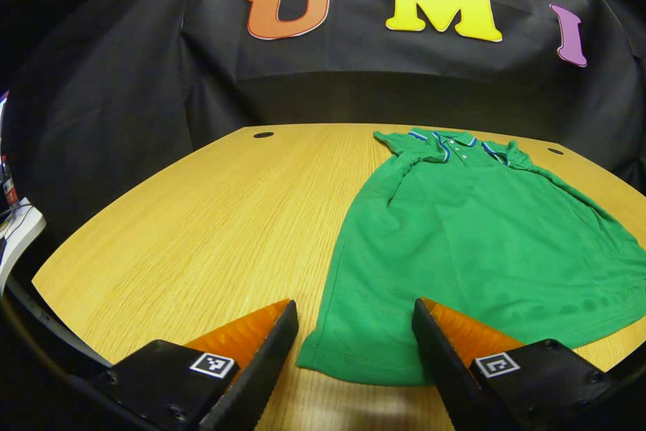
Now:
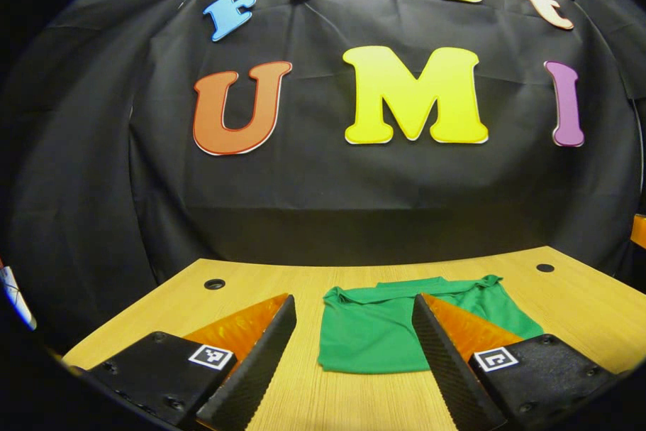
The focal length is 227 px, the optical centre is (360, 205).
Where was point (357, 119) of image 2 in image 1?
[395, 14]
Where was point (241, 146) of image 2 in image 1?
[294, 31]
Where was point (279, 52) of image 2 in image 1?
out of view
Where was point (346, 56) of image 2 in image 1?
out of view
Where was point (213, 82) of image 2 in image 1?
out of view
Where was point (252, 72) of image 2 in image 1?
out of view
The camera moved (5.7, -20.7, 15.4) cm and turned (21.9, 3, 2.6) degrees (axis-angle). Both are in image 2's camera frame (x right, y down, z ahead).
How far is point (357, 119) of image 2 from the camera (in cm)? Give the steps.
Same point in image 1: (395, 14)
Lens distortion: too large to triangulate
Depth by eye ≈ 46.4 cm
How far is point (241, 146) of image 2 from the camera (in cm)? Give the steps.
Same point in image 1: (294, 31)
Lens distortion: too large to triangulate
Depth by eye ≈ 48.1 cm
